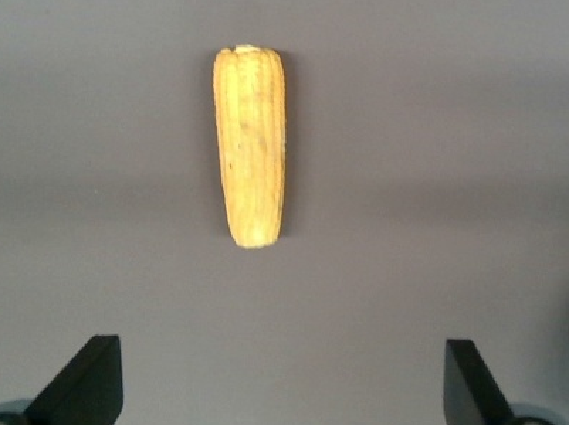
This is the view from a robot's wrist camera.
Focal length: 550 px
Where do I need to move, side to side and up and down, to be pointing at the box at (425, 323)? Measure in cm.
no box in this image
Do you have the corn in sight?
yes
